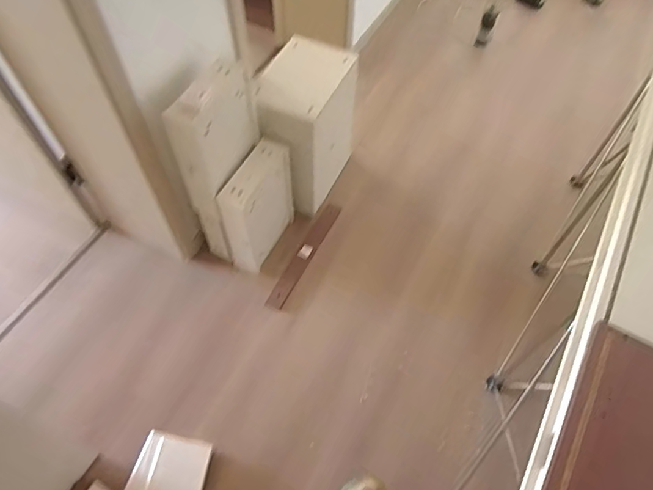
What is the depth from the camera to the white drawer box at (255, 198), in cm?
163.4
